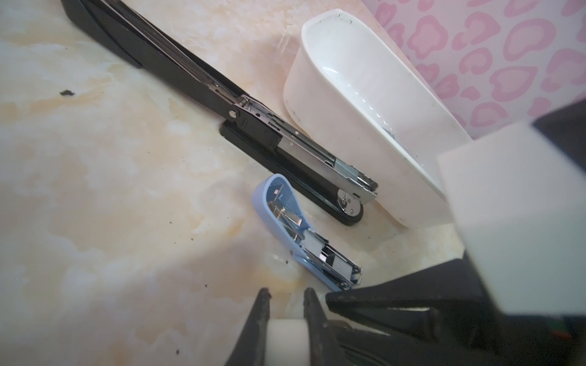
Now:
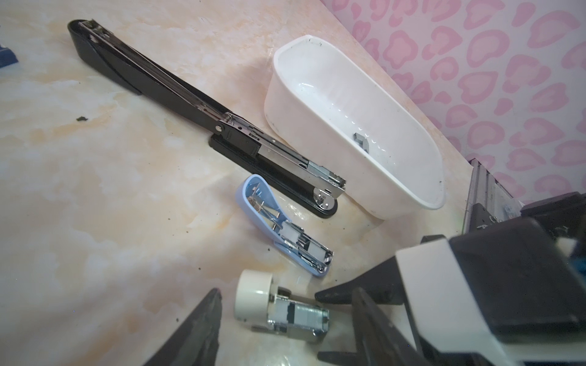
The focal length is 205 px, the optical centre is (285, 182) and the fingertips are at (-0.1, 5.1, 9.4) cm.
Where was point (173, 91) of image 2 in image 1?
[179, 65]
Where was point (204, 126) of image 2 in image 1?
[216, 111]
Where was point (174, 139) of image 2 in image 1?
[179, 124]
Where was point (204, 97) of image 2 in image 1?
[216, 75]
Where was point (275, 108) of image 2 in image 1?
[297, 93]
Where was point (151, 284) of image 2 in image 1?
[146, 306]
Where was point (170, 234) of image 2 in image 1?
[172, 242]
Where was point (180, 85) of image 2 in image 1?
[188, 59]
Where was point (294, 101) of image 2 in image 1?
[323, 84]
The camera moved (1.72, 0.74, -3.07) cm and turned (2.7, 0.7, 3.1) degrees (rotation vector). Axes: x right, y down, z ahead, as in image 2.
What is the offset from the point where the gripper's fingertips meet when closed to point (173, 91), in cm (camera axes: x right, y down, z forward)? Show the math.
In image 1: (179, 65)
Lens distortion: small
With the camera's turn undone = (179, 65) rotated by (-2.7, -0.7, -3.1) degrees = (173, 83)
Disparity in y = 83 − 91 = -8 px, too small to triangulate
Depth ≈ 18.5 cm
Right of the camera ≈ -10.1 cm
Down from the camera ≈ -7.7 cm
From the fingertips = (right, down, depth) − fingertips = (-10.1, -7.7, 18.5) − (-0.1, 5.1, 9.4) = (-10.0, -12.8, 9.1) cm
Would the fingertips close on that exact spot? no
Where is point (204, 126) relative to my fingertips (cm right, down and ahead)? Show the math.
In image 1: (216, 111)
Lens distortion: small
With the camera's turn undone = (216, 111) rotated by (-2.7, -0.7, -3.1) degrees = (211, 125)
Disparity in x = 211 − 204 = 7 px, too small to triangulate
Depth ≈ 19.6 cm
Right of the camera ≈ -7.7 cm
Down from the camera ≈ -5.0 cm
From the fingertips = (right, down, depth) − fingertips = (-7.7, -5.0, 19.6) − (-0.1, 5.1, 9.4) = (-7.6, -10.1, 10.2) cm
Would the fingertips close on that exact spot? no
